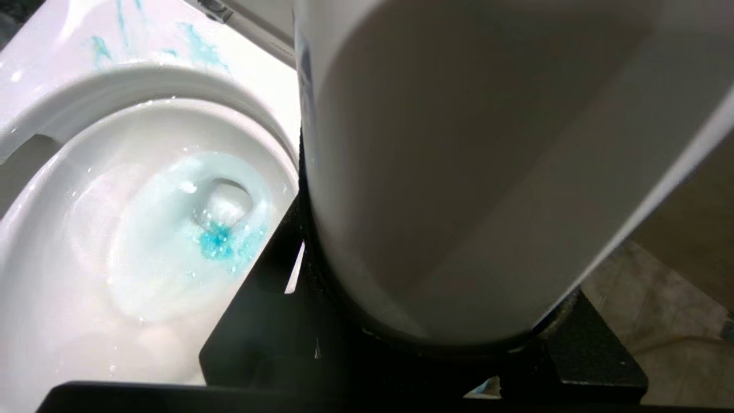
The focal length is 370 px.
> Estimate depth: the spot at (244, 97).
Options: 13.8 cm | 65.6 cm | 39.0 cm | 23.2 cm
39.0 cm
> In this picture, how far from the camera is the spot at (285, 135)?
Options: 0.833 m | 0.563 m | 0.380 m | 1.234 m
0.380 m
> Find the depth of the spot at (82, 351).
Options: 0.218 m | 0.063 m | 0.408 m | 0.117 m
0.408 m
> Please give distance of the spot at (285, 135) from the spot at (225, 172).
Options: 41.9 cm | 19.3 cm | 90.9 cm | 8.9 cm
19.3 cm
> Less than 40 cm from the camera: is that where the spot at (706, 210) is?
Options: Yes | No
No
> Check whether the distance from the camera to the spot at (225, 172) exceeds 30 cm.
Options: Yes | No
Yes
